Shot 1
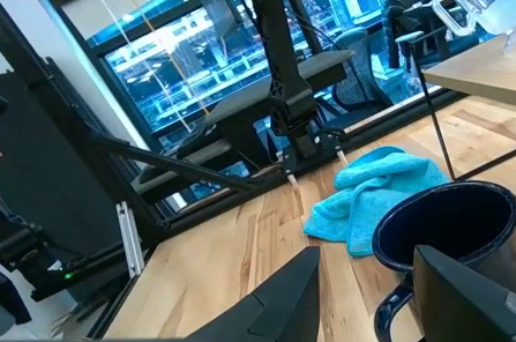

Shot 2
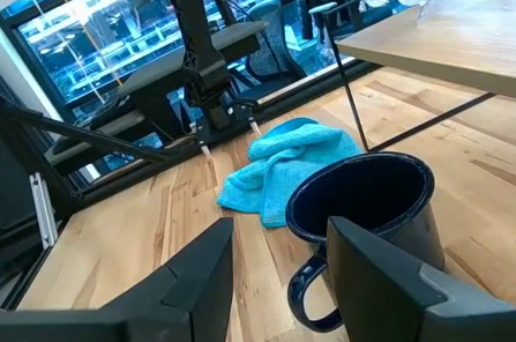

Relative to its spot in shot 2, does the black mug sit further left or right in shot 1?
right
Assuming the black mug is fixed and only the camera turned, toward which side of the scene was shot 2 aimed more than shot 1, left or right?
right
